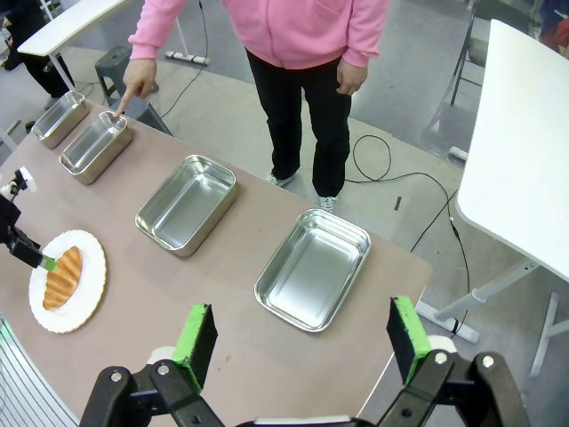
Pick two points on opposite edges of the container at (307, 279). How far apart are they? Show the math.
True size ≈ 13.6 cm
Opposite edges: (277, 248), (349, 289)
Apparent size = √((349 - 277)² + (289 - 248)²) = 83 px
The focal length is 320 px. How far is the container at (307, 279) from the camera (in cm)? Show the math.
Depth = focal length · true size / apparent size = 320 · 13.6 / 83 = 52.4 cm
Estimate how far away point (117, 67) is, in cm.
185.1
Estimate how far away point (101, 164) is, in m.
0.664
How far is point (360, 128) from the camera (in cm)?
189.7
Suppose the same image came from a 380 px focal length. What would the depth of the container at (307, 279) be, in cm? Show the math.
Depth = focal length · true size / apparent size = 380 · 13.6 / 83 = 62.3 cm
